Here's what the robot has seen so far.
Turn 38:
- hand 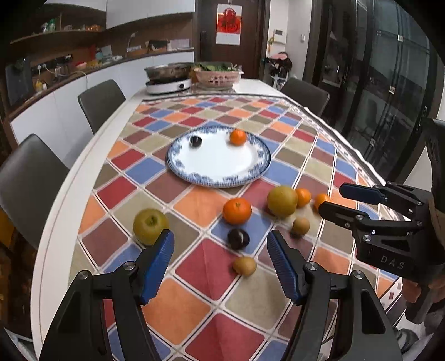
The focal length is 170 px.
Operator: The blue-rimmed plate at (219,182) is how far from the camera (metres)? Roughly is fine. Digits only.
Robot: 0.29
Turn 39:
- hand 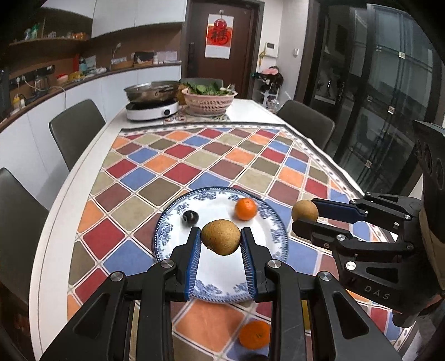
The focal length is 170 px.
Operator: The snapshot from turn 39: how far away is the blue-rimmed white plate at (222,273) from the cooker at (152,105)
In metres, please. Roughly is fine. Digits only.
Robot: 0.67
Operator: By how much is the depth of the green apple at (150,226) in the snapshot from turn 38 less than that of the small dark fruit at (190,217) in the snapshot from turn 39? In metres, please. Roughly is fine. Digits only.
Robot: 0.08
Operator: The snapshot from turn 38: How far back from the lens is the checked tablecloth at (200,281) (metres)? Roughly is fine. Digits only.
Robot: 0.19
